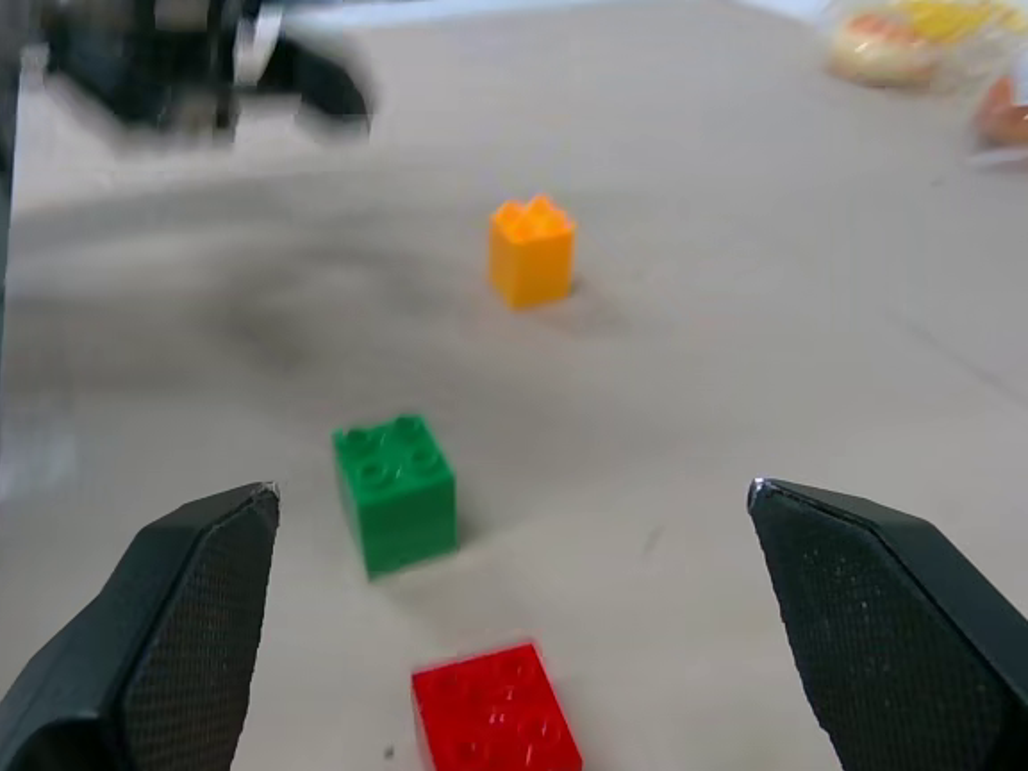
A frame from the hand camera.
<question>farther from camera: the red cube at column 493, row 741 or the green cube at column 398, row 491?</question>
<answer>The green cube.</answer>
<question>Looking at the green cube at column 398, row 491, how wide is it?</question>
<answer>~3.0 cm.</answer>
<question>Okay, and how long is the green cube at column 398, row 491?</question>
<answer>~4.3 cm.</answer>
